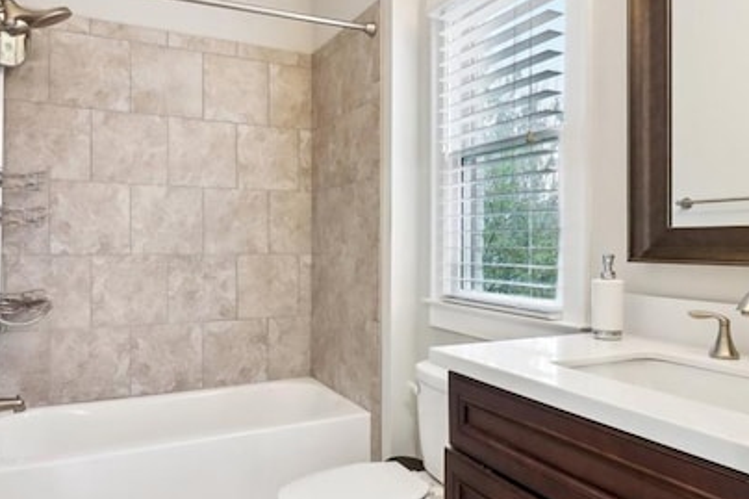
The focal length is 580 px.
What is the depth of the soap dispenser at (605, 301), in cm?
135.4
